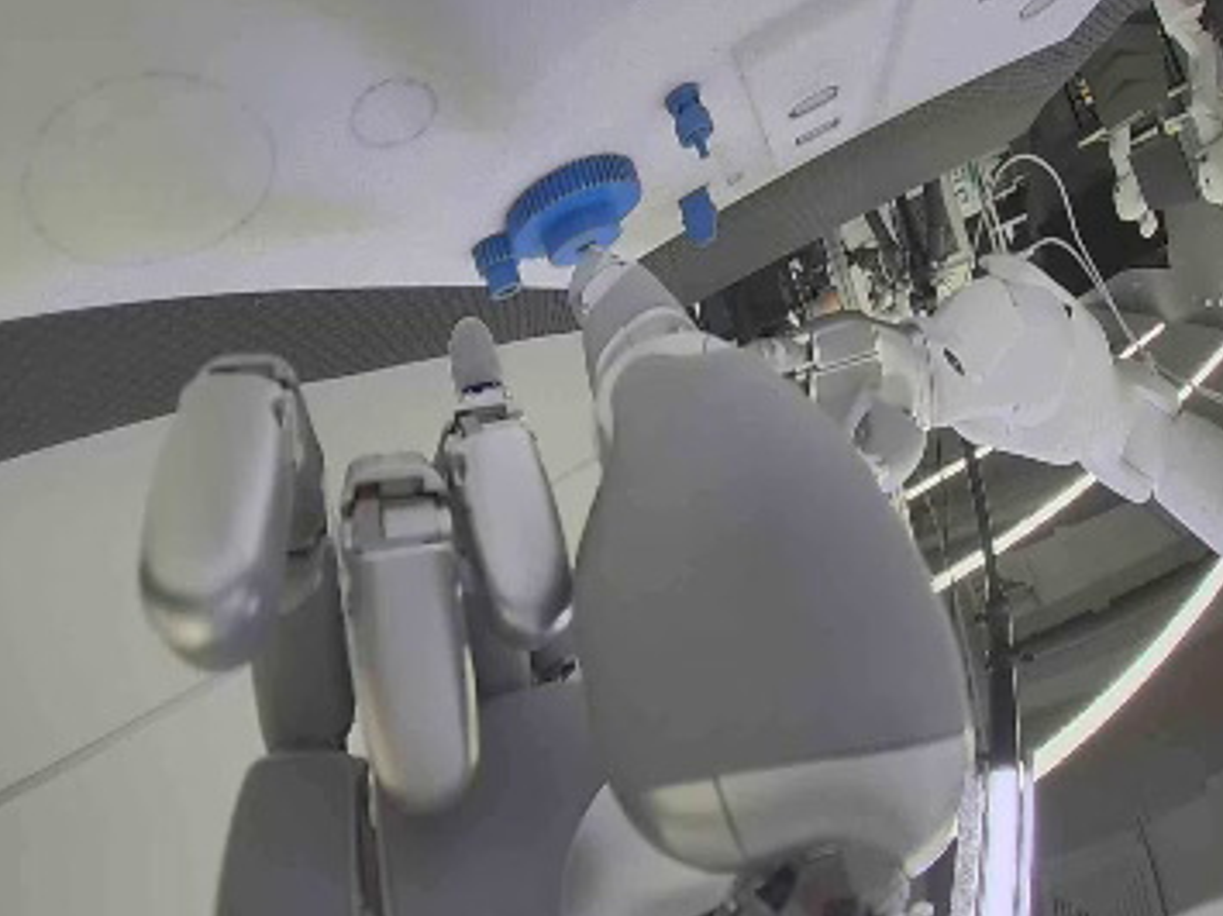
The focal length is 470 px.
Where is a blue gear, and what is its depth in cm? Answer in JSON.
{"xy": [566, 211], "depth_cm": 17.5}
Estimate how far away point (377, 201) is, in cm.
13.4
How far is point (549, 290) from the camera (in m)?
0.324
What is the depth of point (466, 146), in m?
0.129
